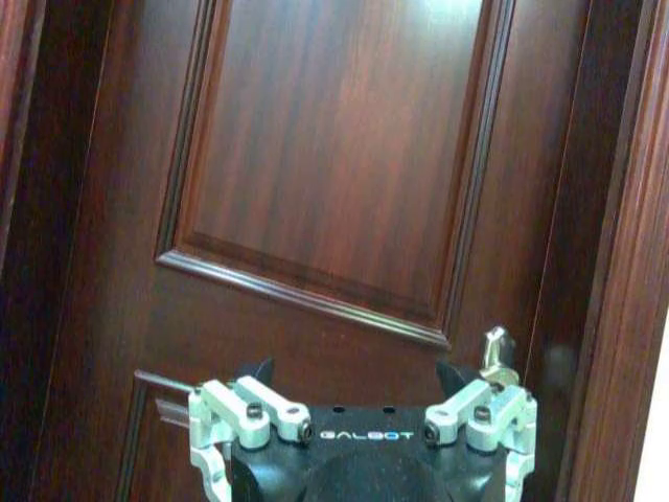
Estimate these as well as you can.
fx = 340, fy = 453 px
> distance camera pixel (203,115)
The camera sees pixel (203,115) at a depth of 476 mm.
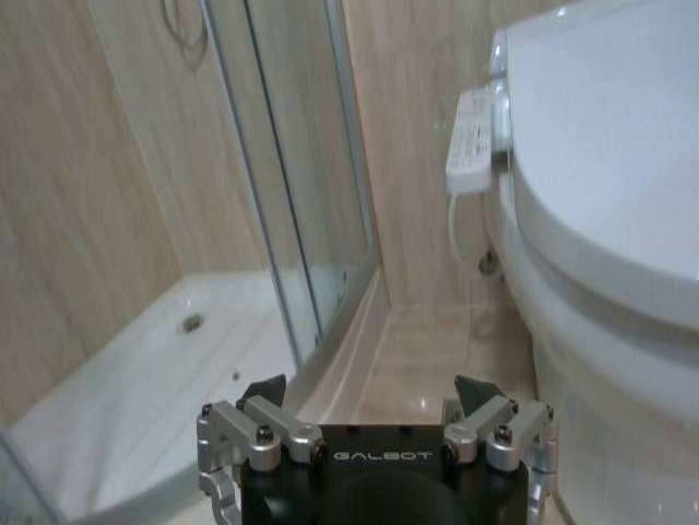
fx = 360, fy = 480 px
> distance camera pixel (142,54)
The camera sees pixel (142,54) at a depth of 1035 mm.
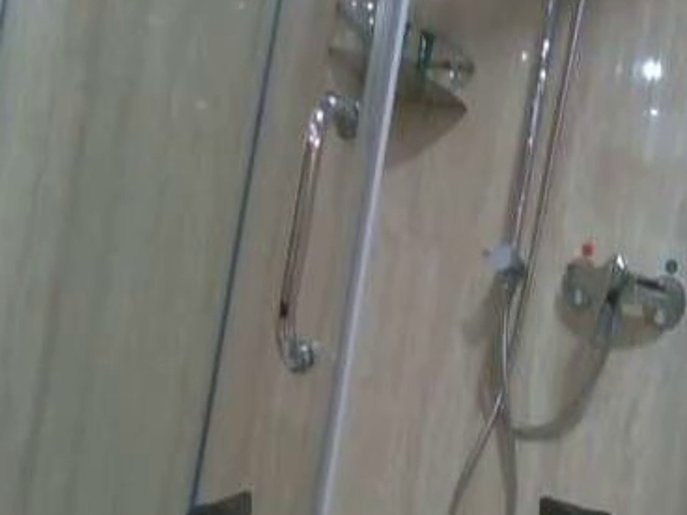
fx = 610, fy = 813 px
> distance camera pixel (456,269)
The camera sees pixel (456,269) at a depth of 1142 mm.
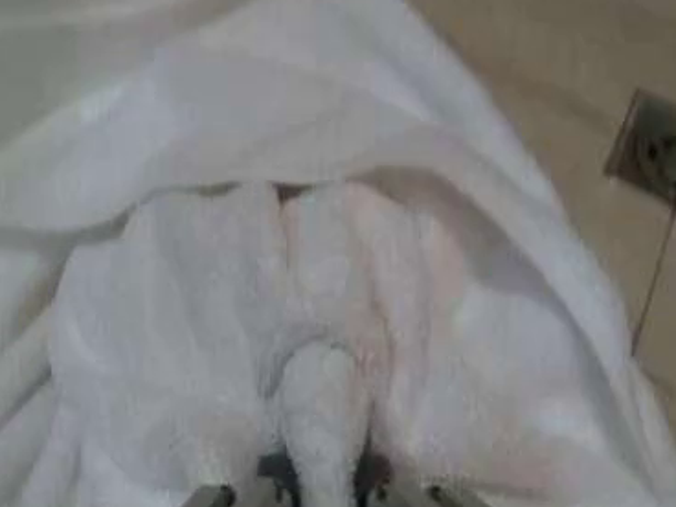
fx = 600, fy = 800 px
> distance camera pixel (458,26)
The camera sees pixel (458,26) at a depth of 559 mm.
